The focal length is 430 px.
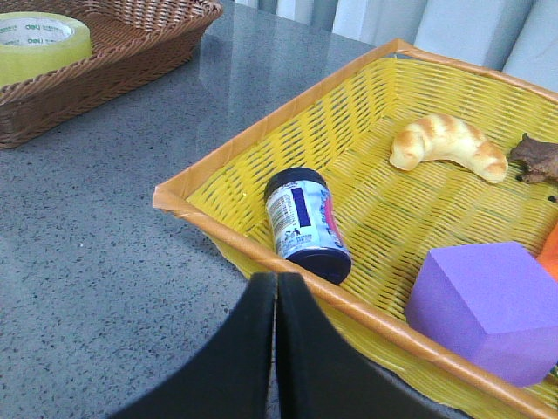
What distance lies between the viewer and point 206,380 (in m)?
0.065

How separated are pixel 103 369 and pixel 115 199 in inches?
5.63

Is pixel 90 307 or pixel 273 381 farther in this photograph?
pixel 90 307

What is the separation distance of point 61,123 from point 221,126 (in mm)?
153

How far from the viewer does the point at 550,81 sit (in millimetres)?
593

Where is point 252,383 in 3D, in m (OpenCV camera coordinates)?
(-0.004, 0.028, 0.065)

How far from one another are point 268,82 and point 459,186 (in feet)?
0.857

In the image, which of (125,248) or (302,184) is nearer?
(302,184)

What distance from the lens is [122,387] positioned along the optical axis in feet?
0.796

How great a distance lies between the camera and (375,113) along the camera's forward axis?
46.9cm

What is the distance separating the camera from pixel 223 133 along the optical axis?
17.33 inches

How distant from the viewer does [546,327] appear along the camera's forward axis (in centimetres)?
21.6

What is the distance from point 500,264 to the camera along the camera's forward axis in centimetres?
25.0

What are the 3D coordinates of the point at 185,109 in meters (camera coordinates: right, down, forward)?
(-0.098, -0.097, 0.465)

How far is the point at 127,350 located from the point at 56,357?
0.039 meters

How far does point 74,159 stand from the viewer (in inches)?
14.93

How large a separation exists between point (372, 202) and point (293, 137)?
0.307 ft

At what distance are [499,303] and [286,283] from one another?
172 millimetres

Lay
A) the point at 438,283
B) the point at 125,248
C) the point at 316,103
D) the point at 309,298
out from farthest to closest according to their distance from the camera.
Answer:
1. the point at 316,103
2. the point at 125,248
3. the point at 438,283
4. the point at 309,298

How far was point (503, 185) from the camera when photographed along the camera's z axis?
1.374 feet

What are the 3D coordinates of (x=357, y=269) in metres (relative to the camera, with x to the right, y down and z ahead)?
(0.060, 0.052, 0.318)

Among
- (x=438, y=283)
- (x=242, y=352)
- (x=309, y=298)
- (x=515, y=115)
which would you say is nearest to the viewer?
(x=242, y=352)

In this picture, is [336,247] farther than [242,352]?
Yes
